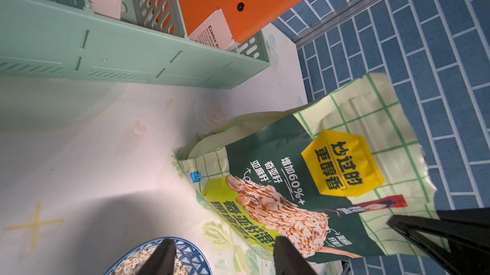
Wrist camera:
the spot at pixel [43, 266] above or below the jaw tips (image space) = below
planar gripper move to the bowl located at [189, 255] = left by 3 cm, down by 9 cm
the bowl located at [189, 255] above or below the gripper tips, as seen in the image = below
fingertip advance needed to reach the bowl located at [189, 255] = 5 cm
